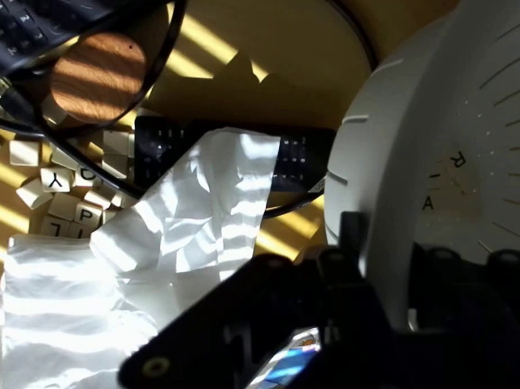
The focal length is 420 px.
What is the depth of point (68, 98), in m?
0.29
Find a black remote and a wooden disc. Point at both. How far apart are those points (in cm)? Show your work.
Black remote: pixel (166, 139), depth ≈ 31.3 cm
Wooden disc: pixel (98, 74), depth ≈ 29.2 cm
Gap in the image plane ≈ 6.0 cm
Depth gap = 31.3 - 29.2 = 2.1 cm
Total distance = sqrt(gap in the image plane^2 + depth gap^2) = sqrt(6.0^2 + 2.1^2) = 6.4 cm
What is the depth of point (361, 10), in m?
0.35
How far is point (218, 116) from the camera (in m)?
0.35
